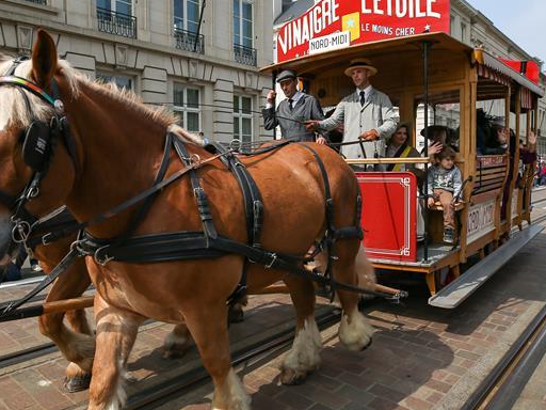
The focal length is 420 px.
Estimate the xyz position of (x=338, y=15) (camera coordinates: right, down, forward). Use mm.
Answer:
(777, -2369, 5423)

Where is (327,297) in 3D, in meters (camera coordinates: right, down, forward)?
(0.61, 1.10, 5.29)

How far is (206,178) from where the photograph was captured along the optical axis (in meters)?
2.44

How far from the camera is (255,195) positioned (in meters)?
2.64

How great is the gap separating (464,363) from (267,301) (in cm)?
234

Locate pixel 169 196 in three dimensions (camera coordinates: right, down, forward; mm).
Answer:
(-573, -44, 2235)

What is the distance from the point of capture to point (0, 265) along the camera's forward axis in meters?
1.64

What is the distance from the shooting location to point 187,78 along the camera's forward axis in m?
15.9

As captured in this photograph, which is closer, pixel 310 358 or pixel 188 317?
pixel 188 317

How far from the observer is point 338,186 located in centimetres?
366

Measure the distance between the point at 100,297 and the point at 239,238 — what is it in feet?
3.11

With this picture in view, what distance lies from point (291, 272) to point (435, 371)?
1686 millimetres

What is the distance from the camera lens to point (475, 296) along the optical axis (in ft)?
20.0

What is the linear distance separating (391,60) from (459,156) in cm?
168

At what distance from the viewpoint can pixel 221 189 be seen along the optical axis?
2.49 metres

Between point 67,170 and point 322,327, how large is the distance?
3.50 metres

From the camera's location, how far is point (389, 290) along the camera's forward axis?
4.32 m

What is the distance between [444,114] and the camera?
35.0 feet

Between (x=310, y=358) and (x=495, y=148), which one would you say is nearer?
(x=310, y=358)

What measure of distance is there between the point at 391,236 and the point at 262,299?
1.87 m

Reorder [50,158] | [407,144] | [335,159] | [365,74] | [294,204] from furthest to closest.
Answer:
[407,144] → [365,74] → [335,159] → [294,204] → [50,158]

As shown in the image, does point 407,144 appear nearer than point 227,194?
No

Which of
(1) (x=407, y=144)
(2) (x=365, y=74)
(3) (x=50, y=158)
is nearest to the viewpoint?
(3) (x=50, y=158)
